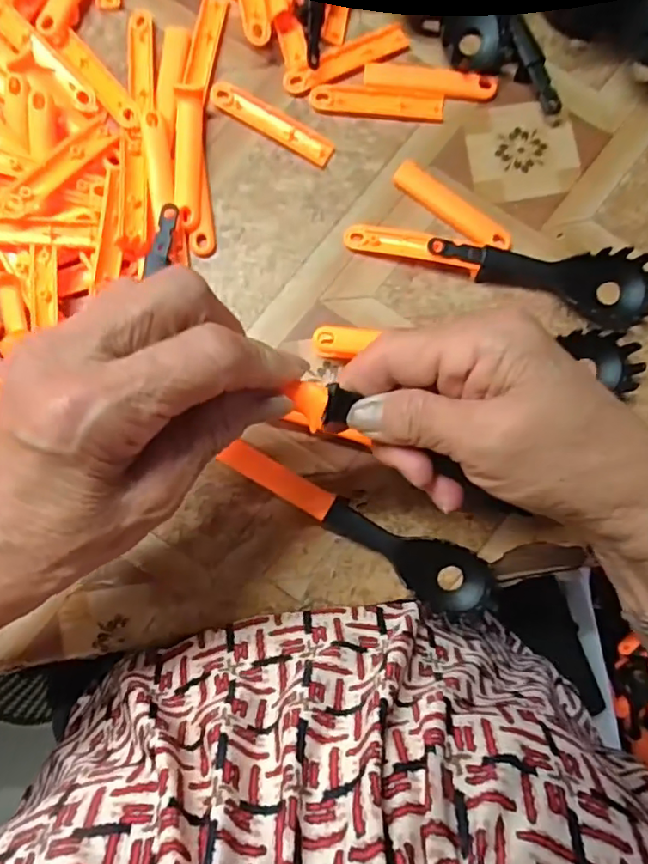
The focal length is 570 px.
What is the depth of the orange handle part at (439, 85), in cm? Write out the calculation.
Opposite edges: (364, 70), (497, 91)
Actual span ~ 7.8 cm
Apparent span = sqrt((497 - 364)**2 + (91 - 70)**2) = 135 px
Distance from the camera = focal length * actual span / apparent span = 570 * 7.8 / 135 = 32.9 cm
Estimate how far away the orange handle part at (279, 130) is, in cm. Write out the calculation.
Opposite edges: (211, 88), (331, 157)
Actual span ~ 7.9 cm
Apparent span = sqrt((331 - 211)**2 + (157 - 88)**2) = 138 px
Distance from the camera = focal length * actual span / apparent span = 570 * 7.9 / 138 = 32.6 cm
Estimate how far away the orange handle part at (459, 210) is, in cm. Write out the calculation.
Opposite edges: (397, 168), (509, 249)
Actual span ~ 7.8 cm
Apparent span = sqrt((509 - 397)**2 + (249 - 168)**2) = 138 px
Distance from the camera = focal length * actual span / apparent span = 570 * 7.8 / 138 = 32.2 cm
